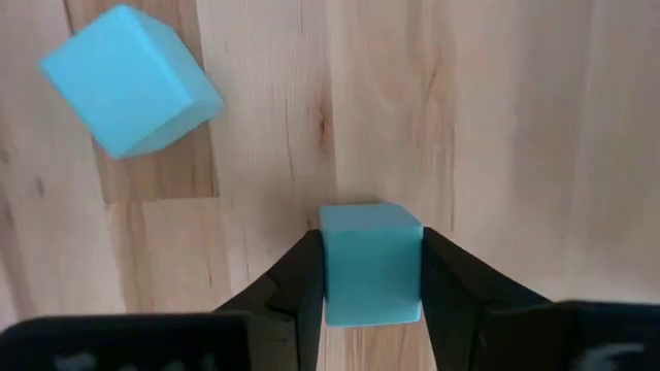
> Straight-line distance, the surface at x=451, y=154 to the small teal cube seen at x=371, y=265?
5.8 cm
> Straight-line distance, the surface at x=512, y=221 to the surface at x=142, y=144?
13.4 cm
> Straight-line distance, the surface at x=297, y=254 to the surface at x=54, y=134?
10.5 cm
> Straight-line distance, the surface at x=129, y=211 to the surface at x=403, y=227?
10.4 cm
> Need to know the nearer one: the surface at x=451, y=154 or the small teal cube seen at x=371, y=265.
the small teal cube seen at x=371, y=265
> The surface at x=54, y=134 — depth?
12.0 cm
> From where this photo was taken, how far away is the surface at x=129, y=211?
12.7 cm
